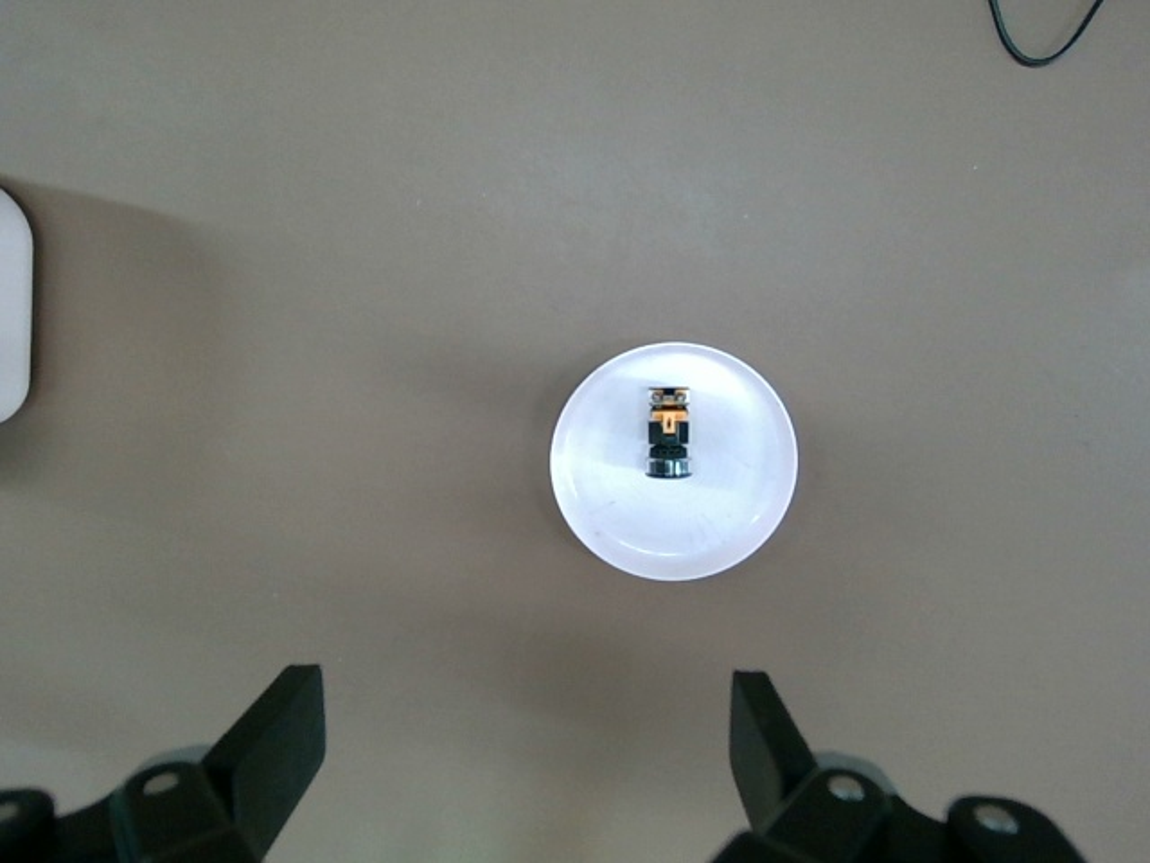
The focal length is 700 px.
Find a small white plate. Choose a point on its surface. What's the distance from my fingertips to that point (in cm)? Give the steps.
Where the fingertips would meet: pixel (533, 687), depth ≈ 16.4 cm
Small white plate: pixel (656, 529), depth ≈ 55.3 cm
Forward = object depth − fingertip depth = 55.3 − 16.4 = 38.9 cm
Right of the fingertips ≈ 7.2 cm
Down from the fingertips ≈ 1.6 cm
Total distance = √(forward² + right² + down²) = √(38.9² + 7.2² + 1.6²) = 39.6 cm
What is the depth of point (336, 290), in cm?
53.4
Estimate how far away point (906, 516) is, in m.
0.538
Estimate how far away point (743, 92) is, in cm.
48.4
